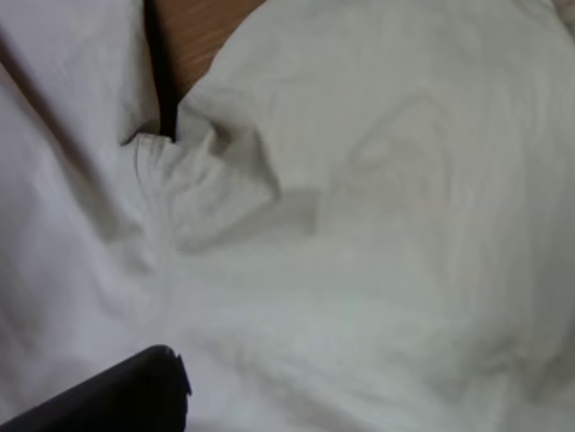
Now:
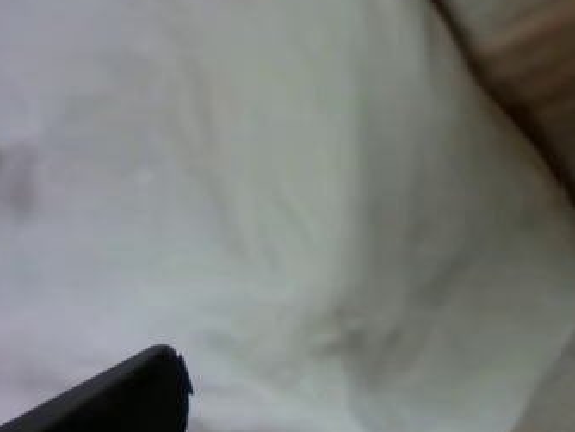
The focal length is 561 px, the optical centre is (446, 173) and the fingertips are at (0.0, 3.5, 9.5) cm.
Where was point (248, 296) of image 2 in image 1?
[436, 321]
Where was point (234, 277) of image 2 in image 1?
[429, 305]
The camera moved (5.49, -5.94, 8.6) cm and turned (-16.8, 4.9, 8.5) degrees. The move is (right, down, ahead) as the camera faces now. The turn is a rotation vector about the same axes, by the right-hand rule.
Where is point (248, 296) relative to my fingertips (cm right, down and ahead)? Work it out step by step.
In image 1: (436, 321)
Lens distortion: small
Corrected for the turn = (436, 321) rotated by (16.8, -4.9, -8.5) degrees = (398, 157)
Disparity in x = 398 − 248 = 150 px
Pixels from centre = 398 − 446 = -48 px
Depth = (focal length × move right − pixels from centre × move ahead) ÷ disparity = (561 × 5.49 − (-48) × 8.6) ÷ 150 = (3079.89 − (-412.8)) ÷ 150 = 3492.69 ÷ 150 = 23.3 cm
Right of the camera = (x − centre x) × depth ÷ focal length = (248 − 446) × 23.3 ÷ 561 = -8.2 cm
Down from the camera = (y − centre y) × depth ÷ focal length = (296 − 173) × 23.3 ÷ 561 = 5.1 cm
Offset = (right, down, depth) − fingertips = (-8.2, 5.1, 23.3) − (0.0, 3.5, 9.5) = (-8.2, 1.6, 13.8) cm
Is that point where the fingertips would close? no
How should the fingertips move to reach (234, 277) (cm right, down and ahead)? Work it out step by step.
In image 1: (429, 305)
Lens distortion: small
Corrected for the turn = (429, 305) rotated by (16.8, -4.9, -8.5) degrees = (389, 143)
Disparity in x = 389 − 234 = 155 px
Pixels from centre = 389 − 446 = -57 px
Depth = (focal length × move right − pixels from centre × move ahead) ÷ disparity = (561 × 5.49 − (-57) × 8.6) ÷ 155 = (3079.89 − (-490.2)) ÷ 155 = 3570.09 ÷ 155 = 23.0 cm
Right of the camera = (x − centre x) × depth ÷ focal length = (234 − 446) × 23.0 ÷ 561 = -8.7 cm
Down from the camera = (y − centre y) × depth ÷ focal length = (277 − 173) × 23.0 ÷ 561 = 4.3 cm
Offset = (right, down, depth) − fingertips = (-8.7, 4.3, 23.0) − (0.0, 3.5, 9.5) = (-8.7, 0.8, 13.5) cm
Is that point where the fingertips would close? no
